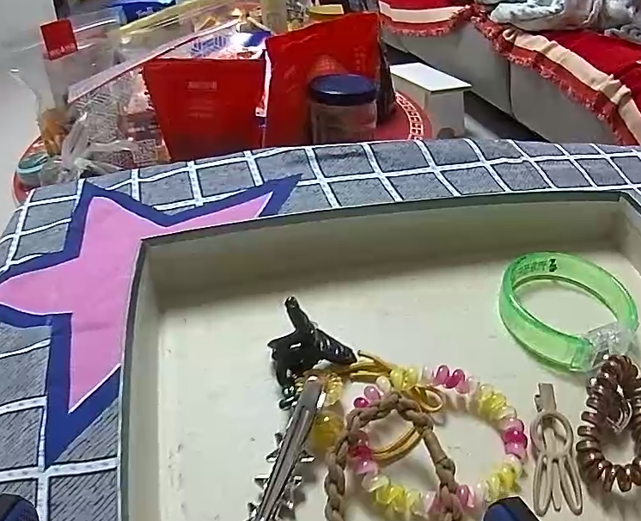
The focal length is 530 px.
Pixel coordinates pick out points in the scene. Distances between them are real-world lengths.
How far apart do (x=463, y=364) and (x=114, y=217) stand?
241mm

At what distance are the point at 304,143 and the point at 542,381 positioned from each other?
0.552 m

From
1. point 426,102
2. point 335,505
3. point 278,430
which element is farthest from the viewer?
point 426,102

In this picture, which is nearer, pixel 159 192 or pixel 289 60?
pixel 159 192

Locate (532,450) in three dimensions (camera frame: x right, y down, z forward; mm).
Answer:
(86, 72, 189)

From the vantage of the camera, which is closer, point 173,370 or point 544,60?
point 173,370

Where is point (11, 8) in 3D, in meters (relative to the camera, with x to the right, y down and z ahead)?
(-2.468, -2.255, 3.565)

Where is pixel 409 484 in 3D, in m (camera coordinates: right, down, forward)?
(0.034, 0.080, 0.180)

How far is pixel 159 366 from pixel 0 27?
4.714 meters

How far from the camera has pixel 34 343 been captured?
24.1 centimetres

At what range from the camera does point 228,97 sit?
646mm

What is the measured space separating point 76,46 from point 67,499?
72.9cm

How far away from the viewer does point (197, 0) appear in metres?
0.882

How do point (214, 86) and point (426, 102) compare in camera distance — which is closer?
point (214, 86)

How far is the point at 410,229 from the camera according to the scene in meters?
0.276

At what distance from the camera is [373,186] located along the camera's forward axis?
1.199ft

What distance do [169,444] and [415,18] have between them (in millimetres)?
2009

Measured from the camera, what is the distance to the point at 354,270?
27.4 centimetres

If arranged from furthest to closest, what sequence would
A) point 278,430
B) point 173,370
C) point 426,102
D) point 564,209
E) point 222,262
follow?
point 426,102 → point 564,209 → point 222,262 → point 173,370 → point 278,430

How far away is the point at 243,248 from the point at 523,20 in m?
1.427

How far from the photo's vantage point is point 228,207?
0.345 m

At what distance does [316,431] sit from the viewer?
188 mm

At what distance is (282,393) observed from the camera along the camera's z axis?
8.48 inches
